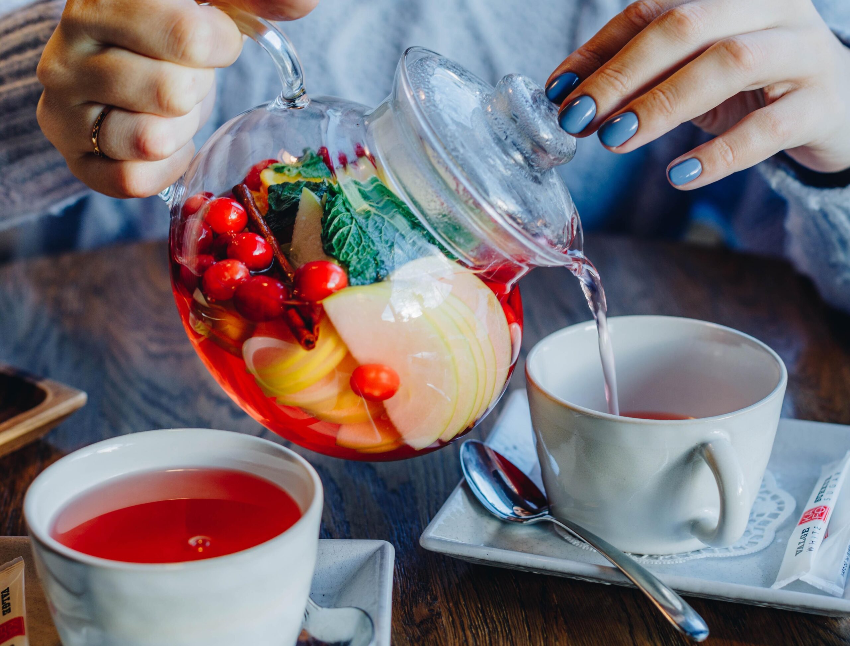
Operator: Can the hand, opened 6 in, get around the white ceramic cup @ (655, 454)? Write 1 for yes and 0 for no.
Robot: 1
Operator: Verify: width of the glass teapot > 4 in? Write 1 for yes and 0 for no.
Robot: 1
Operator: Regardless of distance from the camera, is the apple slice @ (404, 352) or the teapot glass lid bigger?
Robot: Out of the apple slice @ (404, 352) and the teapot glass lid, the one that is bigger in person is the teapot glass lid.
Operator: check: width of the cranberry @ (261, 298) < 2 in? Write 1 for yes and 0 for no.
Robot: 1
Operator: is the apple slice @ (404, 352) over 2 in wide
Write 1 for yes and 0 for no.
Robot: 0
